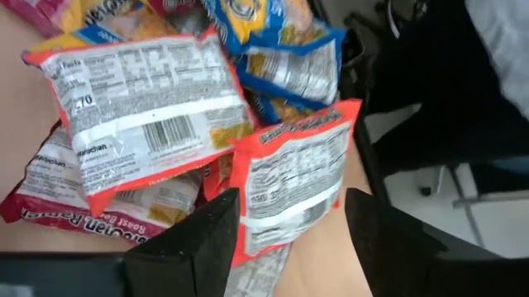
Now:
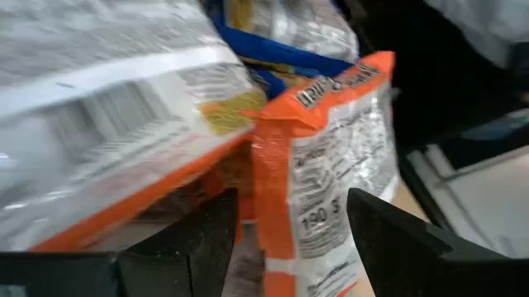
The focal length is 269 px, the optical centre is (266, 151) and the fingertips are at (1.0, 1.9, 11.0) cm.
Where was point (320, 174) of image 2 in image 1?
[266, 177]
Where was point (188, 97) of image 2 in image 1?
[206, 126]
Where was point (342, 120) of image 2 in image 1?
[292, 149]
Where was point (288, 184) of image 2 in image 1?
[246, 179]
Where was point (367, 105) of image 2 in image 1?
[314, 142]
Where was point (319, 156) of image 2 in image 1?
[267, 167]
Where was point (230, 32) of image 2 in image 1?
[247, 76]
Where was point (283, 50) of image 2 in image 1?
[279, 92]
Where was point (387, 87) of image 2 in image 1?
[347, 126]
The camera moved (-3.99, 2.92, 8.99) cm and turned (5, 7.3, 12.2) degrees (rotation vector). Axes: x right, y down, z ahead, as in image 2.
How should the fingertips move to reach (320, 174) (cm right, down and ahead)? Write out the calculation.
Same point in image 1: (266, 177)
Lens distortion: small
Without the rotation = (266, 177) rotated by (-5, -7.3, -12.2) degrees = (240, 204)
Disparity in x = 240 - 320 = -80 px
Pixels from centre = 240 - 266 = -26 px
Depth = (focal length * move right - pixels from centre * move ahead) / disparity = (269 * (-3.99) - (-26) * 8.99) / (-80) = (-1073.31 - (-233.74)) / (-80) = -839.57 / (-80) = 10.5 cm
Right of the camera = (x - centre x) * depth / focal length = (320 - 266) * 10.5 / 269 = 2.1 cm
Down from the camera = (y - centre y) * depth / focal length = (174 - 151) * 10.5 / 269 = 0.9 cm
From the fingertips = (right, down, depth) - fingertips = (2.1, 0.9, 10.5) - (1.0, 1.9, 11.0) = (1.1, -1.0, -0.5) cm
Between the fingers? maybe
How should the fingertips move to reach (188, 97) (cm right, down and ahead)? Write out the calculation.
Same point in image 1: (206, 126)
Lens distortion: small
Without the rotation = (206, 126) rotated by (-5, -7.3, -12.2) degrees = (168, 166)
Disparity in y = 166 - 97 = 69 px
Pixels from centre = 166 - 151 = 15 px
Depth = (focal length * move down - pixels from centre * move ahead) / disparity = (269 * 2.92 - 15 * 8.99) / 69 = (785.48 - 134.85) / 69 = 650.63 / 69 = 9.4 cm
Right of the camera = (x - centre x) * depth / focal length = (188 - 266) * 9.4 / 269 = -2.7 cm
Down from the camera = (y - centre y) * depth / focal length = (97 - 151) * 9.4 / 269 = -1.9 cm
From the fingertips = (right, down, depth) - fingertips = (-2.7, -1.9, 9.4) - (1.0, 1.9, 11.0) = (-3.7, -3.8, -1.6) cm
Between the fingers? no
